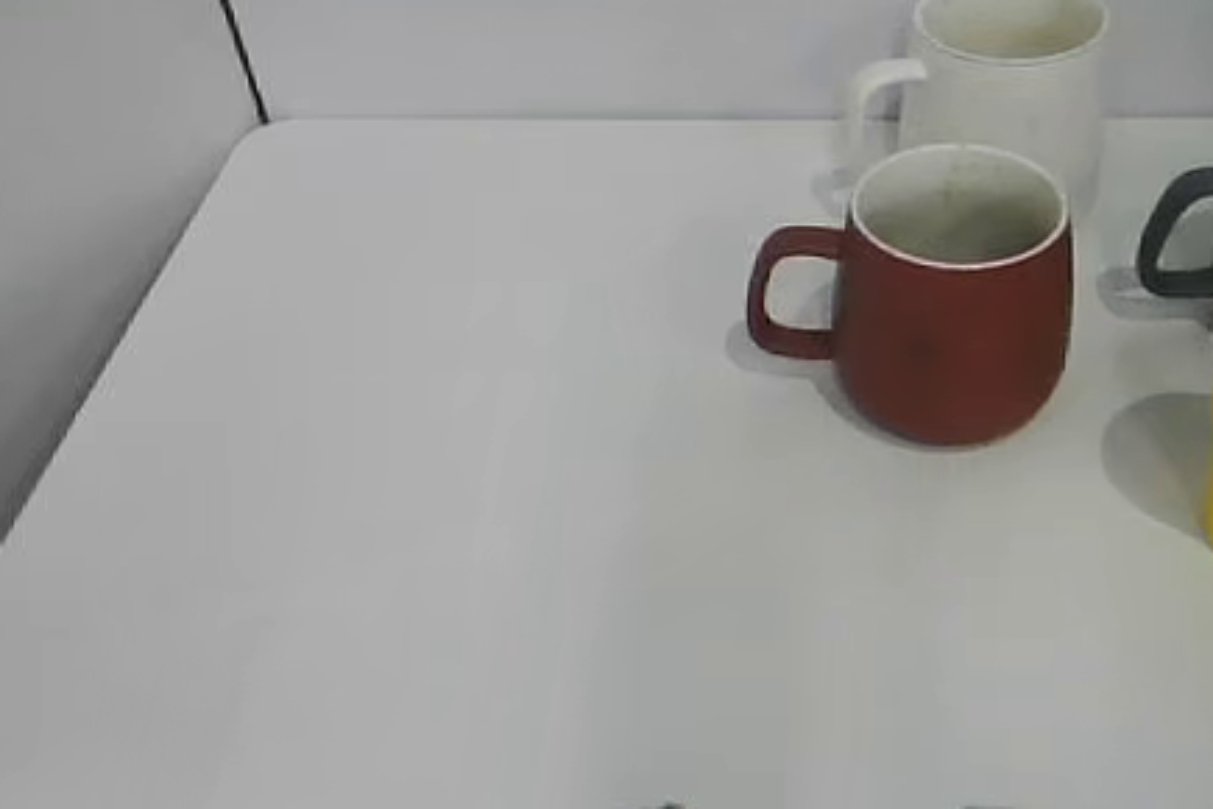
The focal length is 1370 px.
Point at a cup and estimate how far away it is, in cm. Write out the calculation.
Position in the image: (949, 330)
Opposite edges: (910, 152), (910, 439)
Apparent span = 439 - 152 = 287 px
Actual span: about 10.6 cm
Depth = focal length * actual span / apparent span = 1370 * 10.6 / 287 = 50.6 cm
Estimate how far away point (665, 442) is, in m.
0.516
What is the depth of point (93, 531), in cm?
48.6
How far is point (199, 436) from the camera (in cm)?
52.1
